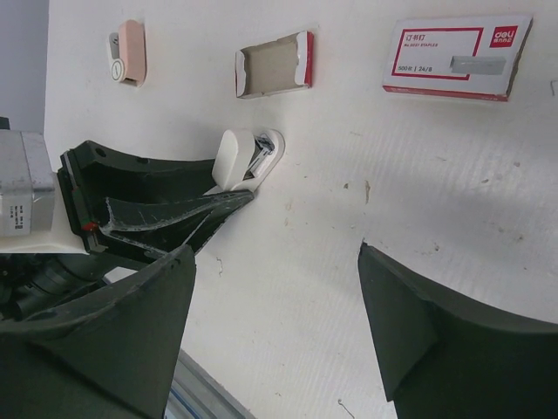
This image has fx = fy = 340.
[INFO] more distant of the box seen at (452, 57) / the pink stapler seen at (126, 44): The pink stapler
